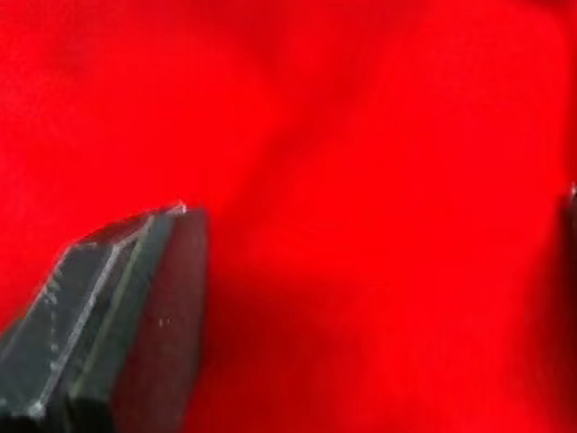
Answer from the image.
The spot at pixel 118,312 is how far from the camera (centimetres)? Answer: approx. 6.6 centimetres
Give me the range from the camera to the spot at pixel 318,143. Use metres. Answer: approx. 0.107 metres
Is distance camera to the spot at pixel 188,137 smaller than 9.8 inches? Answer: yes
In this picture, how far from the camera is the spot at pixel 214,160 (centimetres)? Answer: approx. 11.0 centimetres
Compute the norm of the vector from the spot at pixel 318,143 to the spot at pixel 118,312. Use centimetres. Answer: approx. 5.3 centimetres
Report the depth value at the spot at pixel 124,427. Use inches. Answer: approx. 2.5 inches
